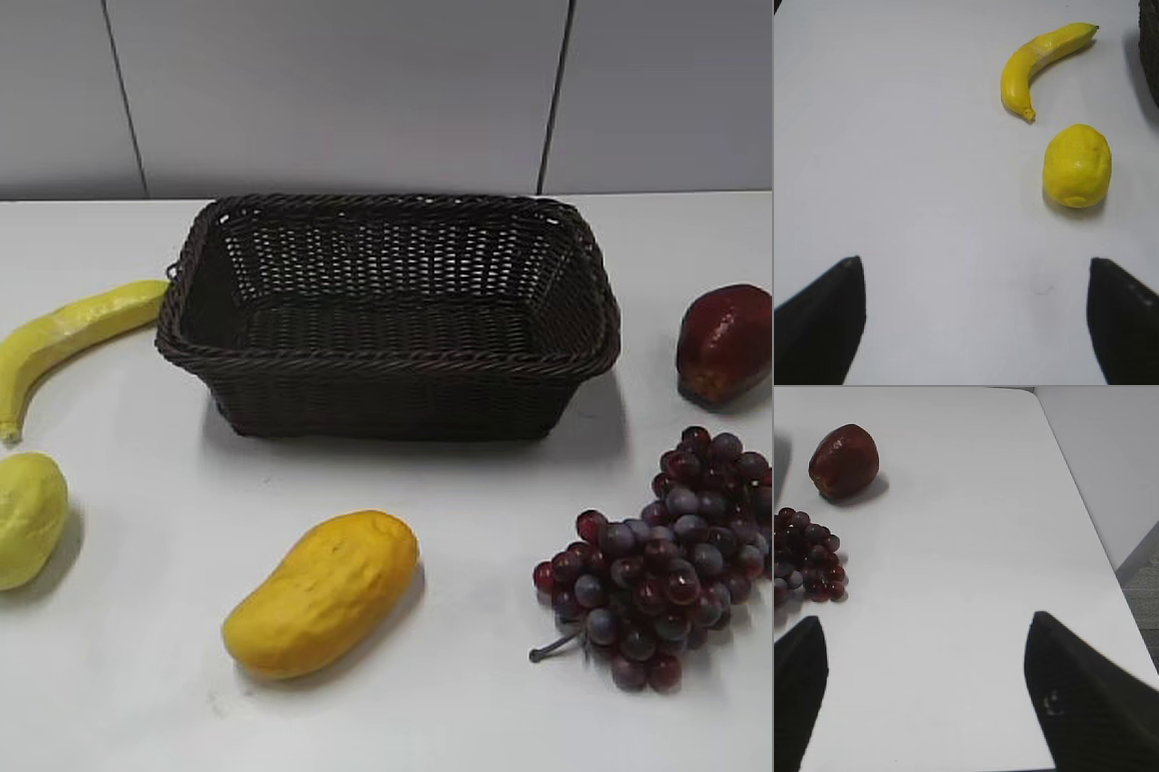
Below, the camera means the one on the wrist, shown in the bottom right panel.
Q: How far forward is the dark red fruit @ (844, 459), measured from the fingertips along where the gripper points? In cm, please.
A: Around 36.5 cm.
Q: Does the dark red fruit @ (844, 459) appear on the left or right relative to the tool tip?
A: Left.
